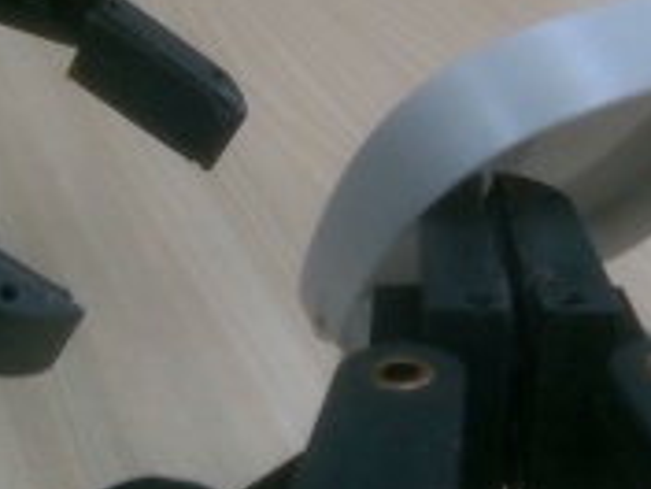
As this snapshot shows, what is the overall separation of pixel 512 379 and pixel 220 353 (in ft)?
0.645

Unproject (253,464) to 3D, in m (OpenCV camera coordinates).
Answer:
(-0.020, 0.064, 0.244)

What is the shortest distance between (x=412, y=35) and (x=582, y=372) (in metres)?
0.358

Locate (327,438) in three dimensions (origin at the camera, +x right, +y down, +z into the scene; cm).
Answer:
(0.0, 1.5, 6.2)

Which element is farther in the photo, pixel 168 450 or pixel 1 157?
pixel 1 157

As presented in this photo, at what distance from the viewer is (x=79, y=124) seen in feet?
1.116

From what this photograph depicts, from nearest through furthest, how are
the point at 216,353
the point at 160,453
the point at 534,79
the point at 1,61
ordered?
the point at 534,79 < the point at 160,453 < the point at 216,353 < the point at 1,61

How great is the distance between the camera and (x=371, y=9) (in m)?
0.426

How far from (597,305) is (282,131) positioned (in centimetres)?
28.3

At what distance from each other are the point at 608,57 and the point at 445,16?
0.355 m

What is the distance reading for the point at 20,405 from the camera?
25.2 centimetres

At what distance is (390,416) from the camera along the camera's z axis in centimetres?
6.5

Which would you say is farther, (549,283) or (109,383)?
(109,383)

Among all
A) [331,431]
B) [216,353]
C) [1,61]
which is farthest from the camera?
[1,61]

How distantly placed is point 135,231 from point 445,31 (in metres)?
0.207

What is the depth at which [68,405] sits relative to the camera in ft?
0.830

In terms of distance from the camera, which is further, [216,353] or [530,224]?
[216,353]

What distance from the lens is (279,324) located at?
0.279 meters

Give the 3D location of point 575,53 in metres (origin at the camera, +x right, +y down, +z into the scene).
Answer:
(0.030, -0.023, 0.091)

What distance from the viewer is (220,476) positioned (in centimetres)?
24.0

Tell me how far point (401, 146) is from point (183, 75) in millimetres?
93

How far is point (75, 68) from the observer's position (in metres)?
0.189

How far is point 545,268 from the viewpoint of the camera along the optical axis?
0.082m
